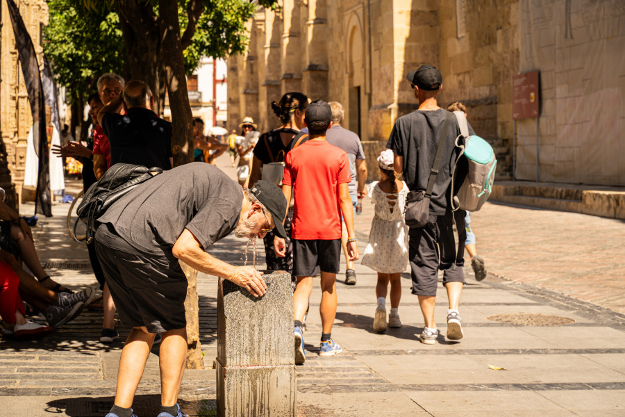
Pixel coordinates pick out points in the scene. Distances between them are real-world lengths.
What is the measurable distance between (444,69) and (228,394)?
37349 mm

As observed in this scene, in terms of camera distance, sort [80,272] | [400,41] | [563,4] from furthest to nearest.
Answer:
[400,41] > [563,4] > [80,272]

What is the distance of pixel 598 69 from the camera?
96.2ft

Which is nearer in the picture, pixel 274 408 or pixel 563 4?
pixel 274 408

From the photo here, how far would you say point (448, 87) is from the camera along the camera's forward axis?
4321cm

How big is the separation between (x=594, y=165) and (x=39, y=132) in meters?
16.5

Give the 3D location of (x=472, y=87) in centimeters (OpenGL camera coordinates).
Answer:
(450, 339, -4063)

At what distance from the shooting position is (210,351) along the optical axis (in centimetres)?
1039

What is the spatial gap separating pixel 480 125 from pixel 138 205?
108ft

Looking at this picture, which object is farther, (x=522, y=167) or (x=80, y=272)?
(x=522, y=167)

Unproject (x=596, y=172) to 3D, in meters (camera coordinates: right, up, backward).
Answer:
(5.83, 0.75, -29.62)

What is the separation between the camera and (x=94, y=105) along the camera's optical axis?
504 inches

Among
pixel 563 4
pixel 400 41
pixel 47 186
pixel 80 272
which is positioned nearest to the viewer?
pixel 80 272

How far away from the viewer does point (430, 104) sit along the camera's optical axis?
11.2 metres

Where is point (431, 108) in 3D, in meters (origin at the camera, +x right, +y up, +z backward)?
(0.92, 0.78, -11.17)

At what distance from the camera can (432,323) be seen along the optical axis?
11056mm

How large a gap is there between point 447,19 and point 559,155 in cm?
1161

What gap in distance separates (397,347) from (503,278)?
19.2 ft

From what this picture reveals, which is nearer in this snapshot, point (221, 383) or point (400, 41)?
point (221, 383)

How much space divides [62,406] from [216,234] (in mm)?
1572

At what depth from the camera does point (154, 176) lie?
22.6 ft

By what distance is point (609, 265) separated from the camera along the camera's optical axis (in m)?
17.2

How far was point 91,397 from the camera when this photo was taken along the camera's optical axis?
307 inches
